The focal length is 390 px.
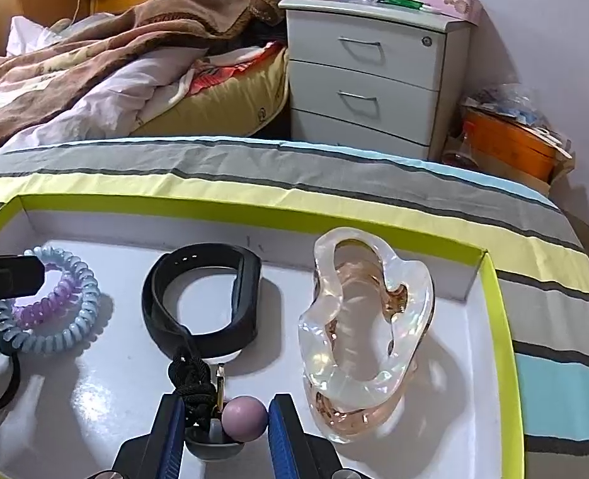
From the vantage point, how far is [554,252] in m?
0.232

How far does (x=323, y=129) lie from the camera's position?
3.316 feet

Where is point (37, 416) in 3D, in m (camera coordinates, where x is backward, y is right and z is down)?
(-0.124, -0.107, 0.072)

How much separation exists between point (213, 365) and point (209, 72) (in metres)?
0.868

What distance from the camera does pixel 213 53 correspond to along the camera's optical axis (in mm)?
922

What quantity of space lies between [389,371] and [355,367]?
0.040 meters

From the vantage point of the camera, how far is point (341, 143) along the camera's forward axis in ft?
3.304

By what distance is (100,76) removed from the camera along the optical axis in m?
0.663

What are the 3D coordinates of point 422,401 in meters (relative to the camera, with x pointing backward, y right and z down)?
(-0.145, 0.055, 0.064)

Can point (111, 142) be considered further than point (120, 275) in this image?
Yes

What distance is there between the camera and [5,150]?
47.0 cm

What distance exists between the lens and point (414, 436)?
0.436 ft

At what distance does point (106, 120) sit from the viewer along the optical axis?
59.3 cm

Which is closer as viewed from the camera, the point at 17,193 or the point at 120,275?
the point at 120,275

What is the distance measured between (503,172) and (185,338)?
1.071m

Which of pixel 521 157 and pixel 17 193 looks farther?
pixel 521 157

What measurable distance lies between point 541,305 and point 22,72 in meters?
1.457

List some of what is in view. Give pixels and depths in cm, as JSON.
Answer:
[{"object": "smooth mauve bead", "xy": [243, 420], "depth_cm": 10.7}, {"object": "wristband", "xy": [204, 297], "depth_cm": 18.2}, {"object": "glassy clip", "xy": [365, 328], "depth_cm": 16.9}]
